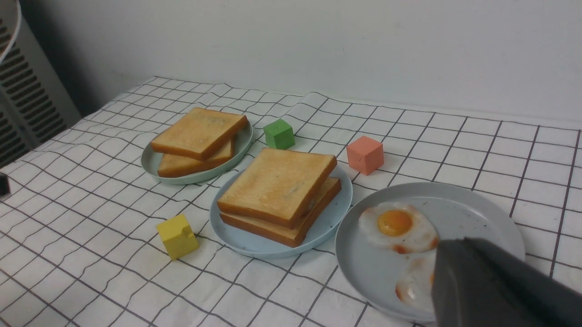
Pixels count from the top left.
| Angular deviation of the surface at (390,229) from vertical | 71° |
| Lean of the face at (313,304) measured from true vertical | 90° |
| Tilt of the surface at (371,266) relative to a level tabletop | 2° |
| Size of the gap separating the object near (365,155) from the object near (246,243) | 3.1cm |
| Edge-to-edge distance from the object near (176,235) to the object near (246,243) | 2.5cm |
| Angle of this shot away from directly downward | 55° |
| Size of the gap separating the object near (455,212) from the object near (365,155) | 6.1cm |
